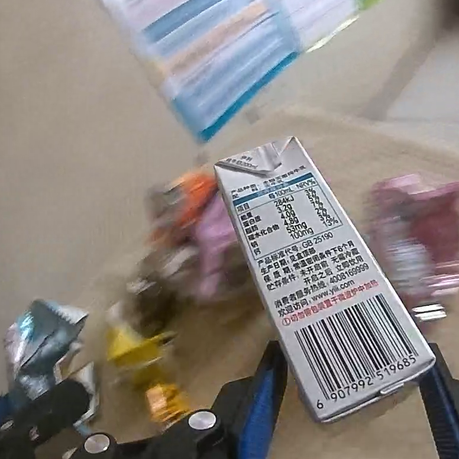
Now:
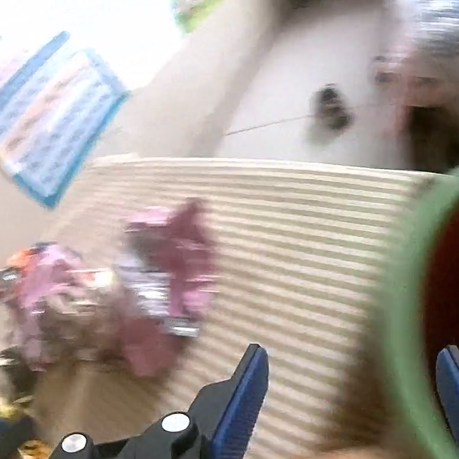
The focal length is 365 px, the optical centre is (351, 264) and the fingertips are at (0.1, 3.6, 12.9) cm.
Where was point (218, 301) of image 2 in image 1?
out of view
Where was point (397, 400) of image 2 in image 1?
out of view
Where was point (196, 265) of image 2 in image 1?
[447, 252]
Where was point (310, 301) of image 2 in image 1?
out of view
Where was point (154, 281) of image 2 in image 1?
[411, 256]
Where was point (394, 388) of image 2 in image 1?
out of view
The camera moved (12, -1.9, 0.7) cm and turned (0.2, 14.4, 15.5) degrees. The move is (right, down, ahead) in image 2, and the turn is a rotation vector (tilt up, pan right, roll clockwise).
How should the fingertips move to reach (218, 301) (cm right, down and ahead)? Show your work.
Same point in image 1: out of view, so can't triangulate
Estimated depth ≈ 26.0 cm
Right of the camera ≈ -10.0 cm
Down from the camera ≈ 2.8 cm
From the fingertips = (right, down, depth) − fingertips = (-10.0, 2.8, 26.0) − (0.1, 3.6, 12.9) = (-10.1, -0.8, 13.1) cm
Between the fingers? no
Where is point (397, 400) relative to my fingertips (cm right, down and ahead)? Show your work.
Same point in image 1: out of view, so can't triangulate
Estimated depth ≈ 16.0 cm
Right of the camera ≈ 2.1 cm
Down from the camera ≈ 6.3 cm
From the fingertips = (right, down, depth) − fingertips = (2.1, 6.3, 16.0) − (0.1, 3.6, 12.9) = (2.0, 2.7, 3.1) cm
Between the fingers? no
